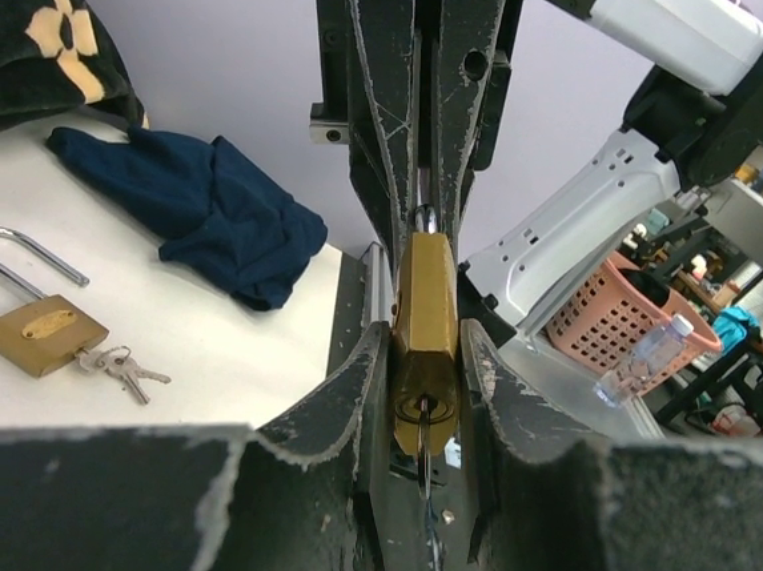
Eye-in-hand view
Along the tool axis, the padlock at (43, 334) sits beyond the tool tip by 4 inches.
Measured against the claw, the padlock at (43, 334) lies left.
